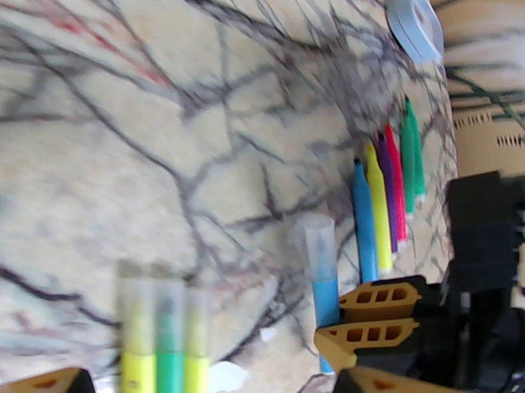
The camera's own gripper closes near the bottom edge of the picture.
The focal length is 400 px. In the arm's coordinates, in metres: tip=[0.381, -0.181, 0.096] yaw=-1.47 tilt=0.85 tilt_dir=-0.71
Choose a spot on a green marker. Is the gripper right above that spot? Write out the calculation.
Green marker: at (171, 292)
Spot straight below the gripper: (65, 310)
Error right in the image ≈ 0.050 m
Error up in the image ≈ 0.005 m
Image right, in the arm's axes = (cos(yaw), sin(yaw)) = (cos(-1.47), sin(-1.47)) = (0.101, -0.995)
Image up, in the arm's axes = (-sin(yaw), cos(yaw)) = (0.995, 0.101)
Move = error right · image right + error up · image up = 0.050 · (0.101, -0.995) + 0.005 · (0.995, 0.101) = (0.010, -0.049) m
Goal = tip + move = (0.381, -0.181) + (0.010, -0.049) = (0.391, -0.230) m
Length of the move = √(0.010² + (-0.049)²) = 0.050 m
Lined up (within 0.02 m)? 0.050 ≥ 0.02, so no
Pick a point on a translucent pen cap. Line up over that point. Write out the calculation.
Translucent pen cap: at (198, 305)
Spot straight below the gripper: (65, 310)
Error right in the image ≈ 0.065 m
Error up in the image ≈ -0.003 m
Image right, in the arm's axes = (cos(yaw), sin(yaw)) = (cos(-1.47), sin(-1.47)) = (0.101, -0.995)
Image up, in the arm's axes = (-sin(yaw), cos(yaw)) = (0.995, 0.101)
Move = error right · image right + error up · image up = 0.065 · (0.101, -0.995) + (-0.003) · (0.995, 0.101) = (0.004, -0.065) m
Goal = tip + move = (0.381, -0.181) + (0.004, -0.065) = (0.385, -0.246) m
Length of the move = √(0.004² + (-0.065)²) = 0.065 m
Lined up before the move (within 0.02 m)? 0.065 ≥ 0.02, so no
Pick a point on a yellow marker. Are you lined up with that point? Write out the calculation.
Yellow marker: at (376, 180)
Spot straight below the gripper: (65, 310)
Error right in the image ≈ 0.266 m
Error up in the image ≈ 0.073 m
Image right, in the arm's axes = (cos(yaw), sin(yaw)) = (cos(-1.47), sin(-1.47)) = (0.101, -0.995)
Image up, in the arm's axes = (-sin(yaw), cos(yaw)) = (0.995, 0.101)
Move = error right · image right + error up · image up = 0.266 · (0.101, -0.995) + 0.073 · (0.995, 0.101) = (0.100, -0.257) m
Goal = tip + move = (0.381, -0.181) + (0.100, -0.257) = (0.481, -0.438) m
Length of the move = √(0.100² + (-0.257)²) = 0.276 m
Lined up (within 0.02 m)? 0.276 ≥ 0.02, so no
